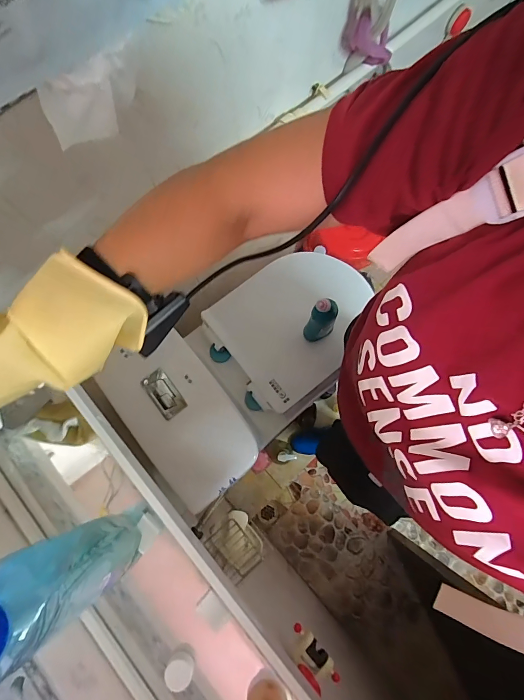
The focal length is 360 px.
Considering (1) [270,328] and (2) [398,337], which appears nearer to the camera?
(2) [398,337]

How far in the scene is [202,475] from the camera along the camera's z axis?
609mm

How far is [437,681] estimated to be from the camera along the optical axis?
3.998ft

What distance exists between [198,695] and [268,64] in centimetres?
98.2

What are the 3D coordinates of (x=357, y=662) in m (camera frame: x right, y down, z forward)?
(0.323, 1.062, 1.223)

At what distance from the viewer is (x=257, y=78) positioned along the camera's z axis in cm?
66.8

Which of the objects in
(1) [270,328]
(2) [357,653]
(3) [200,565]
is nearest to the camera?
(3) [200,565]

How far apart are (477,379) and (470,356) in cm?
1.6

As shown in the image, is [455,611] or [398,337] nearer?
[398,337]

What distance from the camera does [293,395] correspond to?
3.797 ft

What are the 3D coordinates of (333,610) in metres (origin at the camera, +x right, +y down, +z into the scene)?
(0.264, 0.955, 1.322)

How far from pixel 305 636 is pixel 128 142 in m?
0.942

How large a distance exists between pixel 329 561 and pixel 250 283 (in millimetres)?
1110

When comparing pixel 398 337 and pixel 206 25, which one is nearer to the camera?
pixel 398 337

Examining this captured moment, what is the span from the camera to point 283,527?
4.664ft

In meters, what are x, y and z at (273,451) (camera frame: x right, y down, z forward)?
(0.044, 0.371, 1.322)

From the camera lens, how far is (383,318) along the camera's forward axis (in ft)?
0.992

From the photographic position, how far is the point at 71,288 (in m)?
0.276

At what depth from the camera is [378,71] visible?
2.827 feet

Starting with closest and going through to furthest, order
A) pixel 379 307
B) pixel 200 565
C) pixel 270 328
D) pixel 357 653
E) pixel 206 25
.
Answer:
1. pixel 379 307
2. pixel 200 565
3. pixel 206 25
4. pixel 270 328
5. pixel 357 653

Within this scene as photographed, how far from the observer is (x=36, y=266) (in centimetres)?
63.0

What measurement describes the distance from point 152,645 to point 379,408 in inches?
16.32

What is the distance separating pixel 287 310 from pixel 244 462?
1.780ft
